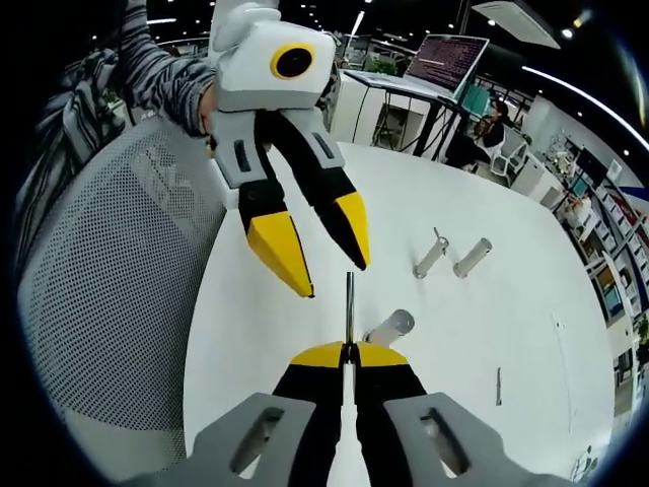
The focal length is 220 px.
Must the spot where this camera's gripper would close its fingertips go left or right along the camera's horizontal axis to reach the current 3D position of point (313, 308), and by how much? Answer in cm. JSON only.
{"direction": "left", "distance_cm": 2.7}

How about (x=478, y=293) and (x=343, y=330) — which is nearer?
(x=343, y=330)

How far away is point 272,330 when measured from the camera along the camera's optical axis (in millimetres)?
182

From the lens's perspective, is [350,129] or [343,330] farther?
[350,129]

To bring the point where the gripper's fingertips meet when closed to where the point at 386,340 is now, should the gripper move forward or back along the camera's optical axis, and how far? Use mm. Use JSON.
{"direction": "forward", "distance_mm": 32}

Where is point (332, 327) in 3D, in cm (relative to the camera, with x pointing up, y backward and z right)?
(-7.5, -19.4, -0.5)

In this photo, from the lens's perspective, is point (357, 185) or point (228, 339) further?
point (357, 185)

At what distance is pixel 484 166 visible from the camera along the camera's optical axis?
5.786 ft

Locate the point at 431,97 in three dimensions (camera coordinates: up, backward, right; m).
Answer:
(0.369, -0.394, 0.231)

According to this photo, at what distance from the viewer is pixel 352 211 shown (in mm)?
129

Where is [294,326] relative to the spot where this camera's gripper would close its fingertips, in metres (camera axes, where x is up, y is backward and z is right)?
(-0.011, -0.063, -0.044)

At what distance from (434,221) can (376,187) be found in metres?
0.114

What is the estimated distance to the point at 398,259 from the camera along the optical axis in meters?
0.261

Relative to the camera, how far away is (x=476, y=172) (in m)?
2.028

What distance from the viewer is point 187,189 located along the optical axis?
0.206 m

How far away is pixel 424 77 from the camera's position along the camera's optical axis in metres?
0.478

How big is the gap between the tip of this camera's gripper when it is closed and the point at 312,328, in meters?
0.072

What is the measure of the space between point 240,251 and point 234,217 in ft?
0.191

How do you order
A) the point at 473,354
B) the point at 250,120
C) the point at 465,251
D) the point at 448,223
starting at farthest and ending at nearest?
the point at 448,223, the point at 465,251, the point at 473,354, the point at 250,120

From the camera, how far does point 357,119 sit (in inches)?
63.98

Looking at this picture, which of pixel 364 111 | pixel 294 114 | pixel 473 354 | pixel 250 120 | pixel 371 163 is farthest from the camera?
pixel 364 111

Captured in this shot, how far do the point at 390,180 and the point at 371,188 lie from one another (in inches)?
2.26

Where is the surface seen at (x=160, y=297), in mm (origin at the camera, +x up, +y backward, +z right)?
(-50, -157, -178)

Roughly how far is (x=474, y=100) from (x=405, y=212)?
158.7 cm

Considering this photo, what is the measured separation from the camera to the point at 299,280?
0.105m
